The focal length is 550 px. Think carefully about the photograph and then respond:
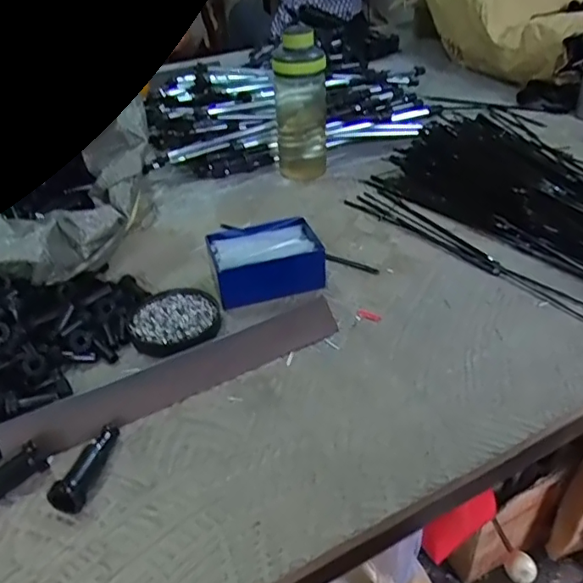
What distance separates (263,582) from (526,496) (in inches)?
32.78

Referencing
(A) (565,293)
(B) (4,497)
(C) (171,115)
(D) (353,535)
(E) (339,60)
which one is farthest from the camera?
(E) (339,60)

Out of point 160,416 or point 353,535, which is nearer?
point 353,535

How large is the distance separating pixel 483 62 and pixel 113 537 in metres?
1.265

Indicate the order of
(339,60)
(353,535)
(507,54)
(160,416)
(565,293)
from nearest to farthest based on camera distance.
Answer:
(353,535) → (160,416) → (565,293) → (339,60) → (507,54)

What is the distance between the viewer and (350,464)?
38.8 centimetres

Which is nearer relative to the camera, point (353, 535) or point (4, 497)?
point (353, 535)

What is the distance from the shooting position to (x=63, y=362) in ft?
1.609

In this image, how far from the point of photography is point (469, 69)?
133.0 centimetres

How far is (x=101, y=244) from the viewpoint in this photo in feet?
1.878

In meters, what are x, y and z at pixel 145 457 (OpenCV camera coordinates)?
(-0.107, 0.121, 0.402)

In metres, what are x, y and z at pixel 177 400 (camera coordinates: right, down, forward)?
(-0.093, 0.089, 0.451)

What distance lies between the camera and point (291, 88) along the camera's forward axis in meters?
0.777

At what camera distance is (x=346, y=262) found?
23.80 inches

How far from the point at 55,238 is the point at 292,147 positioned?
0.393 meters

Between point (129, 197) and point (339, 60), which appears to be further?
point (339, 60)

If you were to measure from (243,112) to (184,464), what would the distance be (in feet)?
2.094

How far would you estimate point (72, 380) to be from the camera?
0.482 metres

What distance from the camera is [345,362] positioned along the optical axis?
0.471 metres

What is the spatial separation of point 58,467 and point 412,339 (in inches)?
12.12

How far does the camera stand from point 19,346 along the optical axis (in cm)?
46.7

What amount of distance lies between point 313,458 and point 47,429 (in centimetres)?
20.0

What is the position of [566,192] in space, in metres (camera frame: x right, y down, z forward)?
(0.313, -0.112, 0.626)
